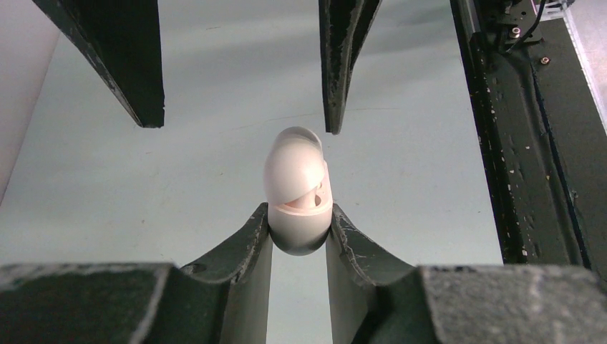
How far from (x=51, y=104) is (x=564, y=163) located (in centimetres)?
77.2

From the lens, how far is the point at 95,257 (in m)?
0.419

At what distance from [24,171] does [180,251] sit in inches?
12.40

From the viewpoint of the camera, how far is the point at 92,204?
448 millimetres

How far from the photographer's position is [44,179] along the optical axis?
0.476 m

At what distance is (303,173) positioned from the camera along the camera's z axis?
0.109 m

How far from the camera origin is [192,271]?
0.237 ft

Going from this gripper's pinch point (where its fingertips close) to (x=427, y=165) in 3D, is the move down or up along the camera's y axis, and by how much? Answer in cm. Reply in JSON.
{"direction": "up", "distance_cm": 2.7}

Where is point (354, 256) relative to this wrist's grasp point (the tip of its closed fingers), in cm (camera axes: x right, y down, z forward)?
(1.5, 0.4, -6.4)

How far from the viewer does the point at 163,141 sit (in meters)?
0.466

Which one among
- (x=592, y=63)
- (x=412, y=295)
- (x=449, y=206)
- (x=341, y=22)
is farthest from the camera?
(x=592, y=63)

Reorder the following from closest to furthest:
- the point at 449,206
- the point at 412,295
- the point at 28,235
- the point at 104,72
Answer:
the point at 412,295 → the point at 104,72 → the point at 449,206 → the point at 28,235

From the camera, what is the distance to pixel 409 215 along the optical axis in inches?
14.74

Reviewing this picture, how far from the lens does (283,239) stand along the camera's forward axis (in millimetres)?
111

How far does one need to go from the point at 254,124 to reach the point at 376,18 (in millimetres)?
256

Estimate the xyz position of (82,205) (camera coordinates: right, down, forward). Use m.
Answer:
(-0.329, 0.049, 0.450)

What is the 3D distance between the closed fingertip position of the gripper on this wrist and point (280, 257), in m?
0.249

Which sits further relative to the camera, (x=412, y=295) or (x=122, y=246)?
(x=122, y=246)

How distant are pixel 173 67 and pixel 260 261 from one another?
50.9 centimetres

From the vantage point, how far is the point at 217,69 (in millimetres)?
496

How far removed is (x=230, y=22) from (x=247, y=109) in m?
0.180

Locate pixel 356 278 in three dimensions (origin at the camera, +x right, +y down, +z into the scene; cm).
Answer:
(1.1, 2.3, 6.7)

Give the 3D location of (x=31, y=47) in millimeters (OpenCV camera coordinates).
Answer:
(-486, -221, 542)

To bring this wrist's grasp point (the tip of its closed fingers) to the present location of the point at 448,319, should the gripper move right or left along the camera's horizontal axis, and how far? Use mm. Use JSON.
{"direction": "right", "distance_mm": 17}

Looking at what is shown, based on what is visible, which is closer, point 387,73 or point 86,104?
point 387,73

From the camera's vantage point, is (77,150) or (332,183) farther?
(77,150)

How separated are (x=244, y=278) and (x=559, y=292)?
59mm
